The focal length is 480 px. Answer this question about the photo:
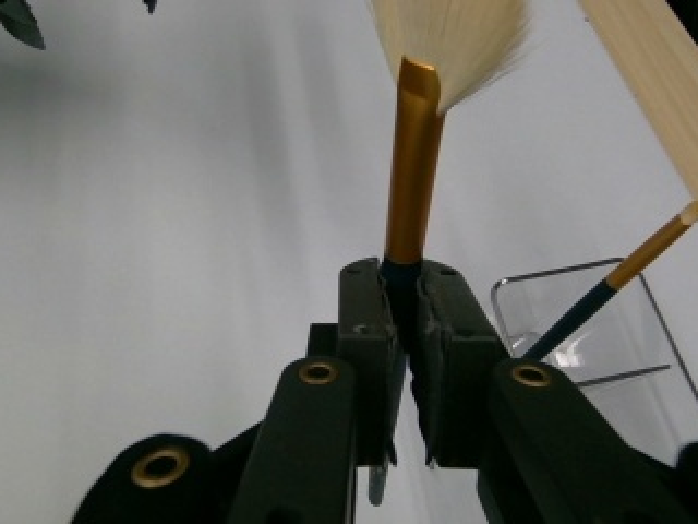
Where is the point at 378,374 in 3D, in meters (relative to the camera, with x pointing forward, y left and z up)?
(0.078, -0.005, -0.019)

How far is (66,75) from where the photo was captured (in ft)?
1.18

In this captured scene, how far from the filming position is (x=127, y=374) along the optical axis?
0.879ft

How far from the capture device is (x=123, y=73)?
36.0 centimetres

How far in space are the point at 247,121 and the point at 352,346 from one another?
0.30 metres

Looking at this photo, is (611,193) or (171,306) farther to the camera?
(611,193)

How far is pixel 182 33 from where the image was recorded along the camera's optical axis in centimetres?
37.7

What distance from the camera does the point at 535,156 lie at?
33.1 cm

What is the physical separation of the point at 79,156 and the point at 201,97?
0.10 metres

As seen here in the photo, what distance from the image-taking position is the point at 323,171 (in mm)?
325

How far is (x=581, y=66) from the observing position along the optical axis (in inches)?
14.38

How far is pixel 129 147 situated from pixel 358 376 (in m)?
0.32

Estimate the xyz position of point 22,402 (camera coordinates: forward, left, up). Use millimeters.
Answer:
(261, 181, -78)

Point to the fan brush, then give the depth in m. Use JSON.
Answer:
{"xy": [417, 164], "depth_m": 0.082}

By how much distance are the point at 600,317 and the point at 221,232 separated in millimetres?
240

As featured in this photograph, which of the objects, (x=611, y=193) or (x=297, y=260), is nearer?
(x=297, y=260)

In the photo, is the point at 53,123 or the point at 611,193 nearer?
the point at 611,193

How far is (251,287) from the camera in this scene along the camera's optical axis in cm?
28.9
